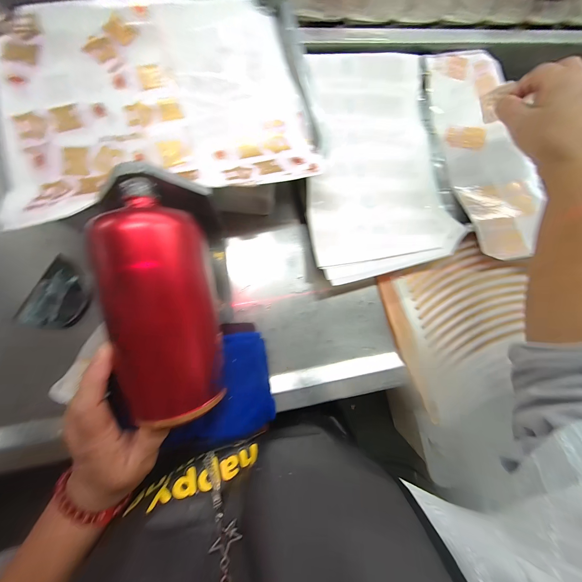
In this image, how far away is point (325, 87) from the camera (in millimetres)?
342

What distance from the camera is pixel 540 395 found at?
0.719 ft

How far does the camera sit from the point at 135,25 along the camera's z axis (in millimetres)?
290

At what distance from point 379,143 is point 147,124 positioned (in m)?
0.304

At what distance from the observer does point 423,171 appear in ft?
1.208

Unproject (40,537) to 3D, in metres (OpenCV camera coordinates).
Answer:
(-0.212, 0.208, 0.210)

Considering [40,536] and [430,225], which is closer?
[40,536]

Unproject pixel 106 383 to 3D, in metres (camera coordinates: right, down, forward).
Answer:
(-0.136, 0.068, 0.183)

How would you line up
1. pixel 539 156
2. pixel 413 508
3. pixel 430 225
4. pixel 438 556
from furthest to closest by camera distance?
1. pixel 430 225
2. pixel 539 156
3. pixel 413 508
4. pixel 438 556

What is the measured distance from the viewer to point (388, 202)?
1.139ft

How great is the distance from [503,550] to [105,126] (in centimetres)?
48.0

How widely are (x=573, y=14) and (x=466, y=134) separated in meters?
0.339

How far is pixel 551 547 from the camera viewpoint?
14.5cm

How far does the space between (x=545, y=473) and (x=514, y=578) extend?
3.59 inches

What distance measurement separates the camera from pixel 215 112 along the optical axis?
11.59 inches

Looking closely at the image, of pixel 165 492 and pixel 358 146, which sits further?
pixel 358 146

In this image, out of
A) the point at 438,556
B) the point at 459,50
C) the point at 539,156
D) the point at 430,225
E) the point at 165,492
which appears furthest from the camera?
the point at 459,50

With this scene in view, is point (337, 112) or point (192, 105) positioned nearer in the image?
point (192, 105)

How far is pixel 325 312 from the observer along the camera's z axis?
328 millimetres

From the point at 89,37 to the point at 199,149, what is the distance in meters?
0.175

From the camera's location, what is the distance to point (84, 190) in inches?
9.79

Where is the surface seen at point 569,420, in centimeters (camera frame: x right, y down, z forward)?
(20.7, 9.6, 18.5)

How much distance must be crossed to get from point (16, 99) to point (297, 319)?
1.253 ft
